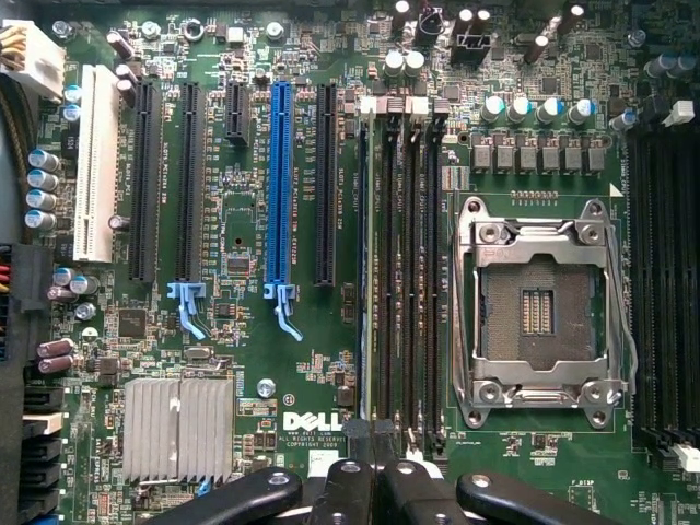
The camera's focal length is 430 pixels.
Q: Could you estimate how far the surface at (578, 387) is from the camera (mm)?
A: Around 188mm.
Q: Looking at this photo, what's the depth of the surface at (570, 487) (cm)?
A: Around 19.0cm.
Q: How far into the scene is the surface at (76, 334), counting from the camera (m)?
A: Around 0.193m.
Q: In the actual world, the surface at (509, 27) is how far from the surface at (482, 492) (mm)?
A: Around 203mm.
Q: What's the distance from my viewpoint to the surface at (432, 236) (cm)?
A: Around 19.4cm.
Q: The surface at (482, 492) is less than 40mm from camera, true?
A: No.
